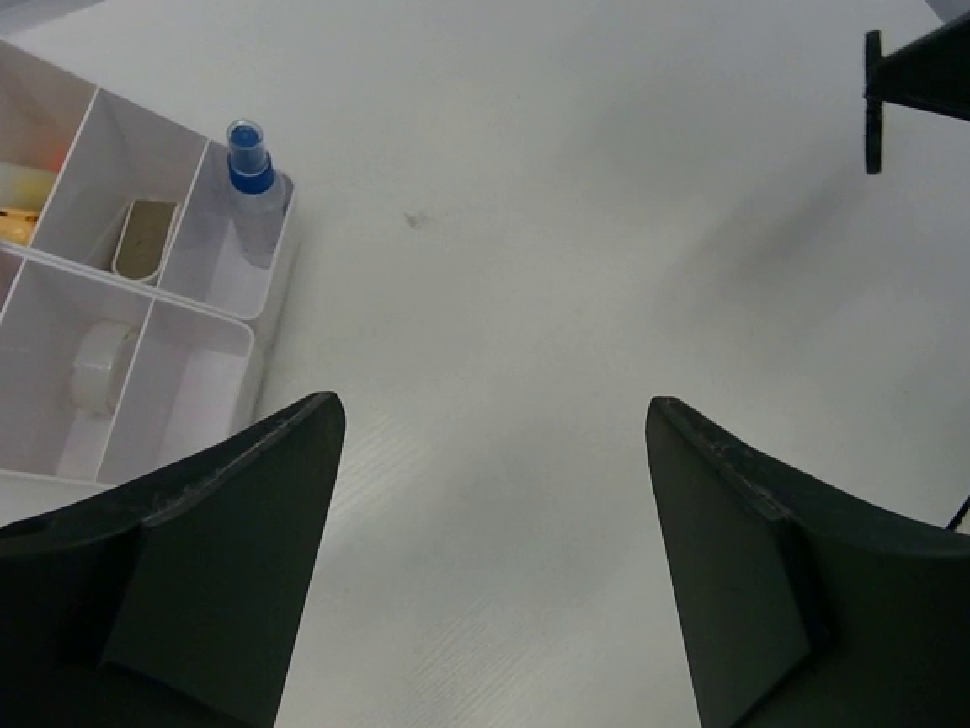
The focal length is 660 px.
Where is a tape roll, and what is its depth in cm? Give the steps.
Position in the image: (105, 356)
Endpoints: (86, 411), (115, 322)
Apparent size = sqrt((115 - 86)^2 + (411 - 322)^2) = 94 px
Real size ≈ 5.1 cm
Distance from the camera = focal length * real size / apparent size = 660 * 5.1 / 94 = 35.8 cm
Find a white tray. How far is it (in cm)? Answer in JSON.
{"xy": [206, 315], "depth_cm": 34.3}
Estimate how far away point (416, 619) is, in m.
0.399
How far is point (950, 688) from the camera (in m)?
0.052
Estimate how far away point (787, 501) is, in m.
0.085
